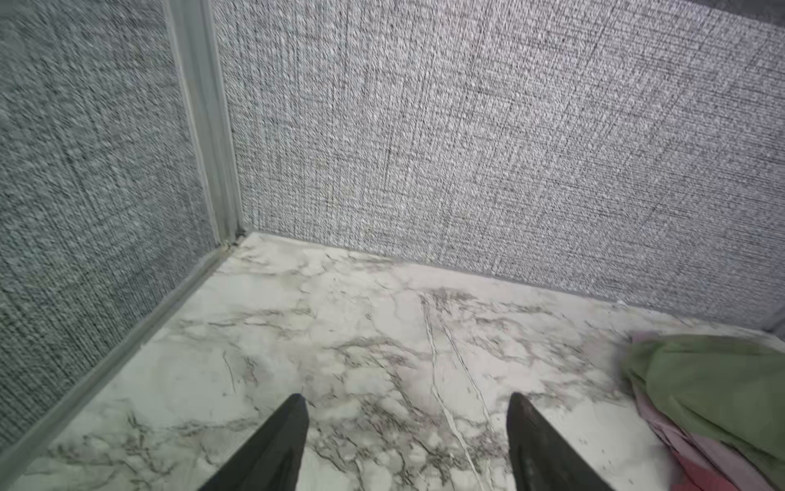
You're trying to reach the olive green cloth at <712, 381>. Move left or right? -> Right!
Quick one: is the fabric at <107, 232> leftward of the tool tip? Answer yes or no. -> Yes.
Distance from the jaw tips to the olive green cloth along the approach axis? Round it. -> Estimated 6 in.
